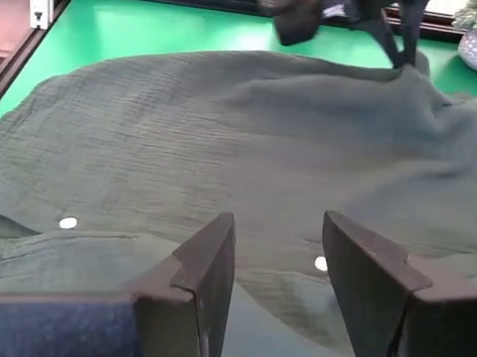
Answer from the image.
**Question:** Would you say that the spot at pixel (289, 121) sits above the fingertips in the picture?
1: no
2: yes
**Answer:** 2

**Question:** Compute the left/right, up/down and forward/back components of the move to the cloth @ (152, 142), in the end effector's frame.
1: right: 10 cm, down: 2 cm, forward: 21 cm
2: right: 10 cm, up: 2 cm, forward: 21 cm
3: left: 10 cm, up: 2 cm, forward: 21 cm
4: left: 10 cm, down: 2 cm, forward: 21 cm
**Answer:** 4

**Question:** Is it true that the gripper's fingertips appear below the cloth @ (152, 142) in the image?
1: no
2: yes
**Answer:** 2

